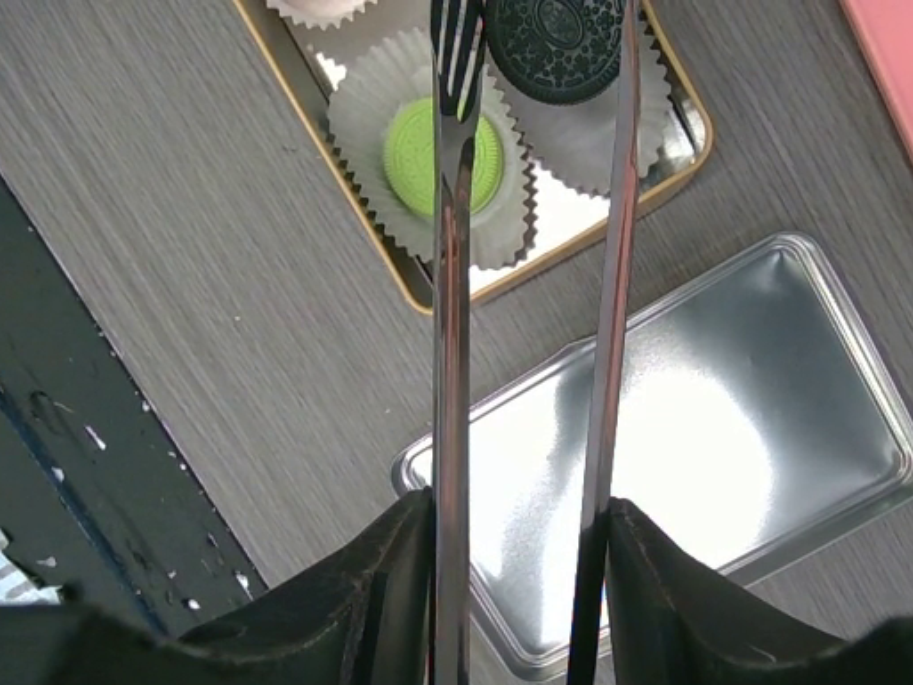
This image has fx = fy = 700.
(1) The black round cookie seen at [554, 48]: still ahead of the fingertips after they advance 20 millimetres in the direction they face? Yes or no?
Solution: yes
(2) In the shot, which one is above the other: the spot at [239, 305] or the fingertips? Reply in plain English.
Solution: In the shot, the spot at [239, 305] is above the fingertips.
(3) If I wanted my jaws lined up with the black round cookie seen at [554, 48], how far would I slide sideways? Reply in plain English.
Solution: Taken left-right from the claw, the black round cookie seen at [554, 48] is located 6 millimetres right.
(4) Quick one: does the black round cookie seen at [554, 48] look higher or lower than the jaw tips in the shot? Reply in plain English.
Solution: The black round cookie seen at [554, 48] is higher in the shot.
